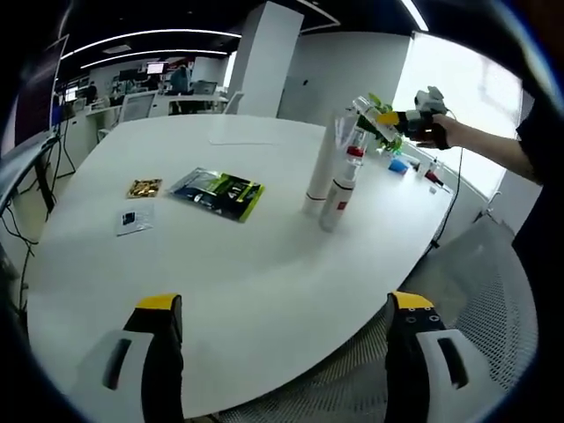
> Moving the gold packet @ <144, 189> which way, left or right, would make it less off-centre in the picture?
right
> A person faces the camera. To push the gold packet @ <144, 189> toward the shorter white bottle @ <344, 184>, which way should they slide it, their left or right?
left
